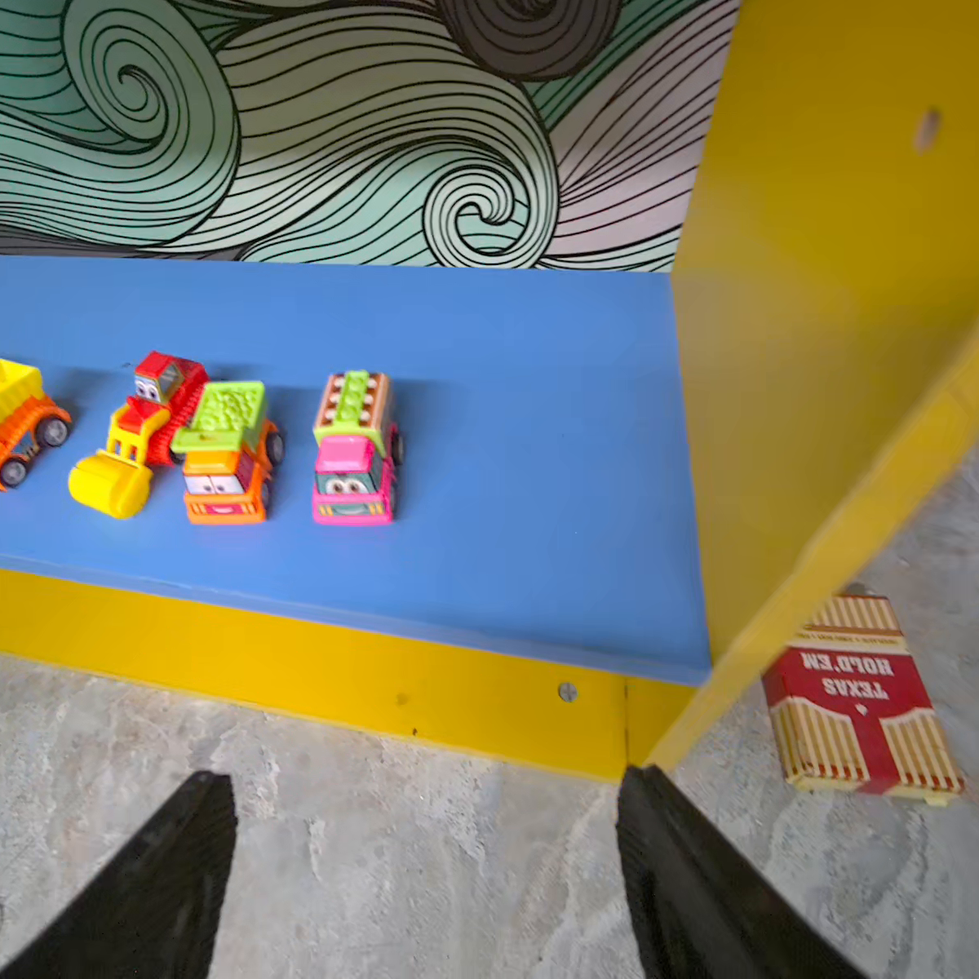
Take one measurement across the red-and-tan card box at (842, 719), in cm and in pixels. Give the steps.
Actual span: about 7.8 cm
Endpoints: (777, 747), (924, 685)
Span in pixels = sqrt((924 - 777)^2 + (747 - 685)^2) = 160 px
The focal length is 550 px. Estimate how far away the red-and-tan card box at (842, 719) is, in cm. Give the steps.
Distance = focal length * actual span / span in pixels = 550 * 7.8 / 160 = 26.8 cm
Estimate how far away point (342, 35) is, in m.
0.40
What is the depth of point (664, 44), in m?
0.36
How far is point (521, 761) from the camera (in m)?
0.28
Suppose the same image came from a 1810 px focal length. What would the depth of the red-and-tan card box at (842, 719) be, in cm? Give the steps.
Distance = focal length * actual span / span in pixels = 1810 * 7.8 / 160 = 88.2 cm
